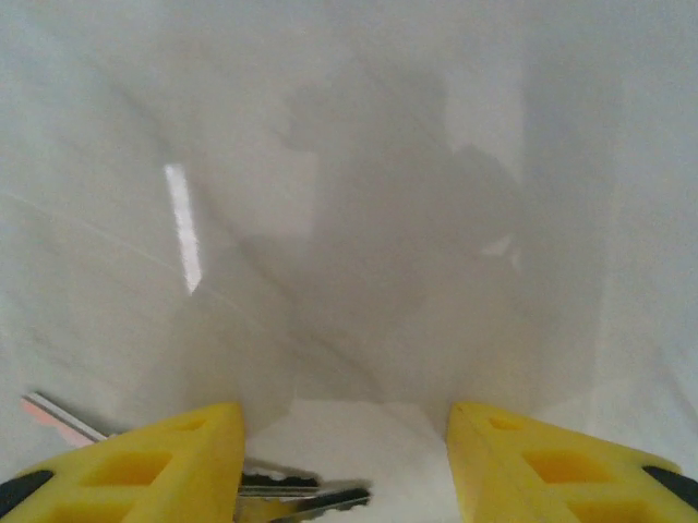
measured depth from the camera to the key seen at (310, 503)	10.2 cm
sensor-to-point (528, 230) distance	8.2 cm
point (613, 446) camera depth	6.9 cm
